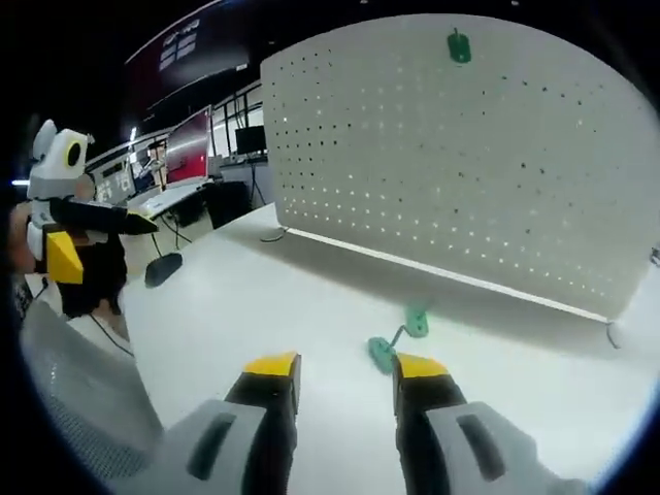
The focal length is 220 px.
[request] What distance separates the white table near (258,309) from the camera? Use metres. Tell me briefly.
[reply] About 0.262 meters from the camera.
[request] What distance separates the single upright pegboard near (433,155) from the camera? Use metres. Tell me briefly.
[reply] About 0.230 meters from the camera.
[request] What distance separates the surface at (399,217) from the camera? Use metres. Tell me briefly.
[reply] About 0.299 meters from the camera.
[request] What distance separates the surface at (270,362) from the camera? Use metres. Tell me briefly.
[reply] About 0.086 meters from the camera.
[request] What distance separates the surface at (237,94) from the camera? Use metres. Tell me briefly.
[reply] About 3.992 meters from the camera.
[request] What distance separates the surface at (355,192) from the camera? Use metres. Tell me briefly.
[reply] About 0.319 meters from the camera.
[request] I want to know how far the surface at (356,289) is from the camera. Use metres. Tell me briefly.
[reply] It's roughly 0.290 meters from the lens.
